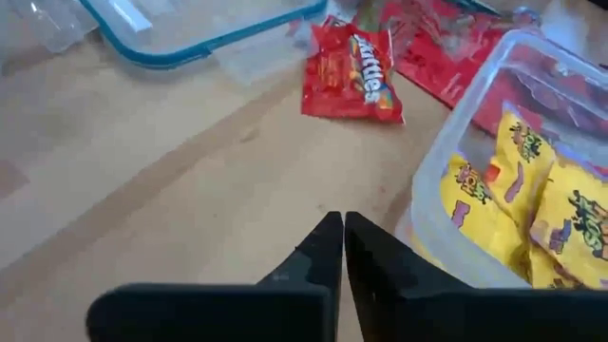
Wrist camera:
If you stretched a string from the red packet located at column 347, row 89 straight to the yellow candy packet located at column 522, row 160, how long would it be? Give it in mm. 119
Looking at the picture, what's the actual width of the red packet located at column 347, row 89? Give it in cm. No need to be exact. 6
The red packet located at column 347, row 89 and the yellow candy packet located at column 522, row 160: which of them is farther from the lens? red packet
